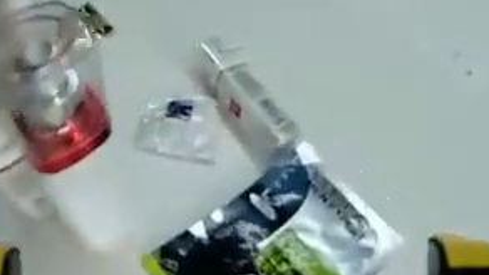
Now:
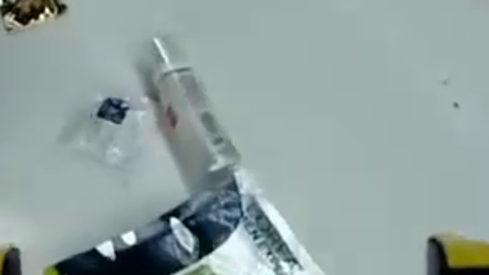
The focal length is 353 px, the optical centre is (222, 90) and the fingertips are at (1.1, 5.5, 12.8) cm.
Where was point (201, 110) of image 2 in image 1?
[260, 98]
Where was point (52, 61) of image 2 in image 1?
[111, 75]
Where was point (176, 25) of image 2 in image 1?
[214, 30]
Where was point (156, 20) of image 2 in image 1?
[197, 30]
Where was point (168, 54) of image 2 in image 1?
[218, 56]
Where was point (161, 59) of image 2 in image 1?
[212, 61]
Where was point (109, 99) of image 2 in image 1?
[174, 101]
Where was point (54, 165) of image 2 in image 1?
[134, 163]
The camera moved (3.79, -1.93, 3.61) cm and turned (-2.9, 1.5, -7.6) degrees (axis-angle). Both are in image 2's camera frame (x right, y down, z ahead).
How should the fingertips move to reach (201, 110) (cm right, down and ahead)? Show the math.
In image 1: (260, 98)
Lens distortion: small
With the camera's turn undone = (260, 98) rotated by (2.9, -1.5, 7.6) degrees = (250, 85)
Disparity in x = 250 - 201 = 49 px
Pixels from centre = 250 - 222 = 28 px
Depth = (focal length * move right - pixels from centre * move ahead) / disparity = (353 * 3.79 - 28 * 3.61) / 49 = (1337.87 - 101.08) / 49 = 1236.79 / 49 = 25.2 cm
Right of the camera = (x - centre x) * depth / focal length = (201 - 222) * 25.2 / 353 = -1.5 cm
Down from the camera = (y - centre y) * depth / focal length = (110 - 90) * 25.2 / 353 = 1.4 cm
From the fingertips = (right, down, depth) - fingertips = (-1.5, 1.4, 25.2) - (1.1, 5.5, 12.8) = (-2.6, -4.1, 12.4) cm
Between the fingers? no
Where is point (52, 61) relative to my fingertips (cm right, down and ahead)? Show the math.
In image 1: (111, 75)
Lens distortion: too large to triangulate
Depth ~ 27.6 cm
Right of the camera ~ -14.5 cm
Down from the camera ~ -2.5 cm
From the fingertips = (right, down, depth) - fingertips = (-14.5, -2.5, 27.6) - (1.1, 5.5, 12.8) = (-15.6, -8.0, 14.8) cm
Between the fingers? no
